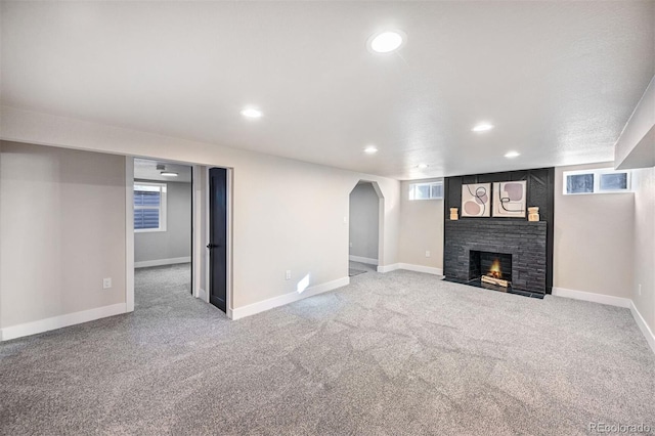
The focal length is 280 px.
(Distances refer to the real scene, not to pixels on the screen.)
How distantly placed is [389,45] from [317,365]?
2.53 meters

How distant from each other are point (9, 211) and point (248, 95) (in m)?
3.16

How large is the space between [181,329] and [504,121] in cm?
406

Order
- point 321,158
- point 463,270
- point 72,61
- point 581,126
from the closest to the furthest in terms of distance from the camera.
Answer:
point 72,61
point 581,126
point 321,158
point 463,270

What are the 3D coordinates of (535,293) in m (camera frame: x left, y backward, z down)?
(-3.68, -4.92, 1.33)

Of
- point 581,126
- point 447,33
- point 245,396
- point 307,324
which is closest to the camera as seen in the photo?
point 447,33

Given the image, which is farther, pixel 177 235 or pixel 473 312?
pixel 177 235

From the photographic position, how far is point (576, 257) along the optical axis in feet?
15.3

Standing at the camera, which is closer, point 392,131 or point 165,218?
point 392,131

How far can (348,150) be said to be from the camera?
3723 millimetres

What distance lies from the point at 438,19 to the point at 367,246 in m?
6.77

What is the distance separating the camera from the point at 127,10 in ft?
3.79

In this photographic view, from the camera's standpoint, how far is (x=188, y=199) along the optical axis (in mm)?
7617

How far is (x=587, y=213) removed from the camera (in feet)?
14.8

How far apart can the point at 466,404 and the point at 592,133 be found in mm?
2862

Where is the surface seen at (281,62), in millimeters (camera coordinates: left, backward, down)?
(253, -1544, -861)

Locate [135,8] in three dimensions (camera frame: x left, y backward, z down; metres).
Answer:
(0.79, -1.15, -0.86)

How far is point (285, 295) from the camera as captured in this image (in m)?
4.30

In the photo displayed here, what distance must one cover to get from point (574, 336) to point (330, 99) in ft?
12.5

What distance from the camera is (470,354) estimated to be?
278 centimetres

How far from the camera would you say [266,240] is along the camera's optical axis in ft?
13.4

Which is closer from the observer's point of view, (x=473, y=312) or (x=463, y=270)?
(x=473, y=312)

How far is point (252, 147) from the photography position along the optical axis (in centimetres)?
362
